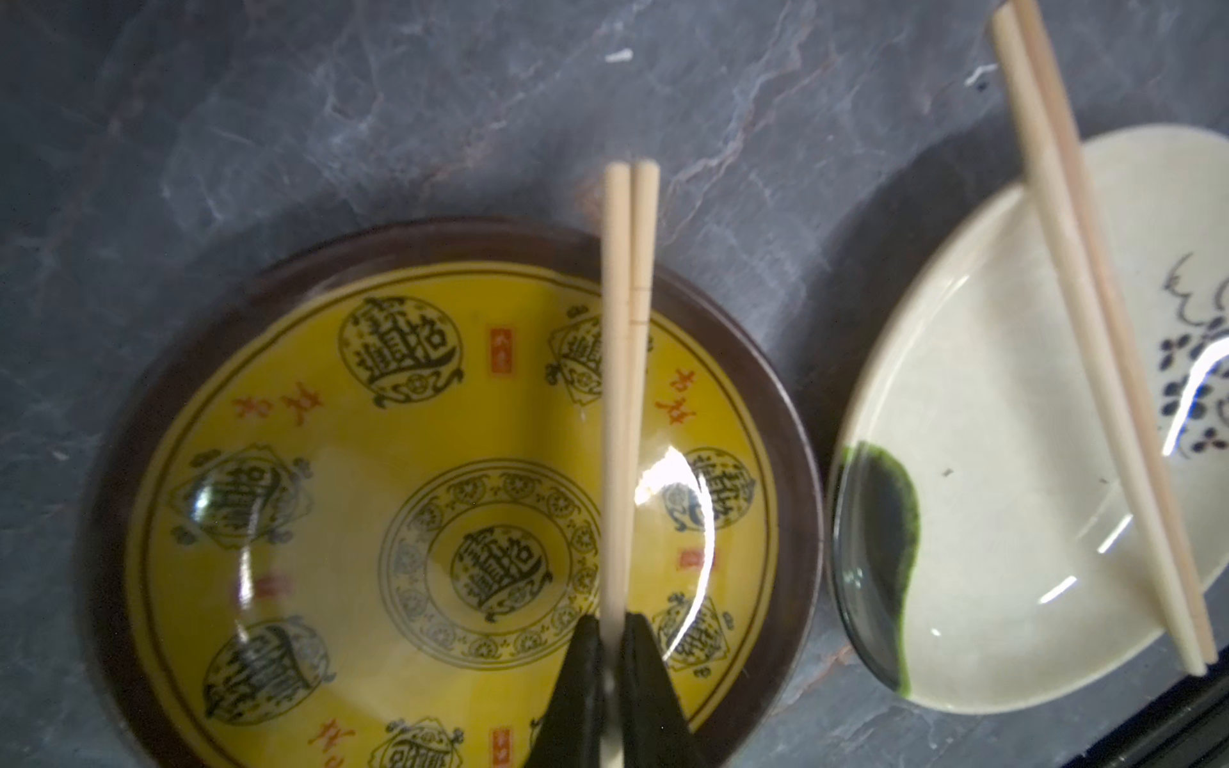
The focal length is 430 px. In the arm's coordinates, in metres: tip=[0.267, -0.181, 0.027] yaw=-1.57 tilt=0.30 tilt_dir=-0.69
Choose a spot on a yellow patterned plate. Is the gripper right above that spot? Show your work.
Yellow patterned plate: pixel (343, 529)
Where the gripper would land: (598, 582)
Offset right in the picture ~ -0.057 m
Offset up in the picture ~ 0.021 m
Picture right, in the arm's axes = (cos(yaw), sin(yaw)) = (cos(-1.57), sin(-1.57)) = (0.001, -1.000)
Picture up, in the arm's axes = (-sin(yaw), cos(yaw)) = (1.000, 0.001)
Move = offset right * picture right + offset up * picture up = -0.057 * (0.001, -1.000) + 0.021 * (1.000, 0.001) = (0.021, 0.057) m
Goal = tip + move = (0.267, -0.181) + (0.021, 0.057) = (0.288, -0.124) m
Length of the move = sqrt(0.021**2 + 0.057**2) = 0.061 m
Lined up (within 0.02 m)? 0.061 >= 0.02, so no
